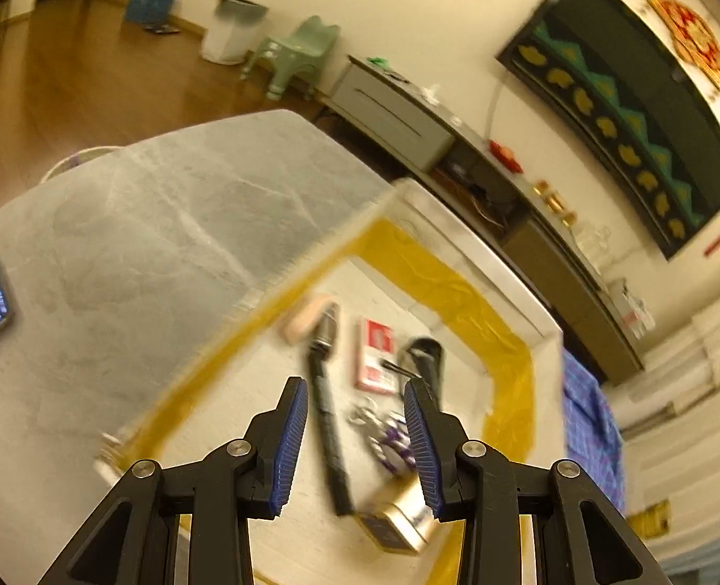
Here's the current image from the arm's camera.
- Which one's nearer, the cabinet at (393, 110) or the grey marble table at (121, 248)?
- The grey marble table
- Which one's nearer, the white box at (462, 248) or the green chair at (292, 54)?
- The white box
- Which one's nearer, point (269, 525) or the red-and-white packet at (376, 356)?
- Point (269, 525)
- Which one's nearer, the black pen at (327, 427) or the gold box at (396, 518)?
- The gold box
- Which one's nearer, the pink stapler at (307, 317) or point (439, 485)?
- Point (439, 485)
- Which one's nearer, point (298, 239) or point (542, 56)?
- Point (298, 239)
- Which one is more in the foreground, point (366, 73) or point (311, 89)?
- Point (366, 73)
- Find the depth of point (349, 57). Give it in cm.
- About 124.9 centimetres
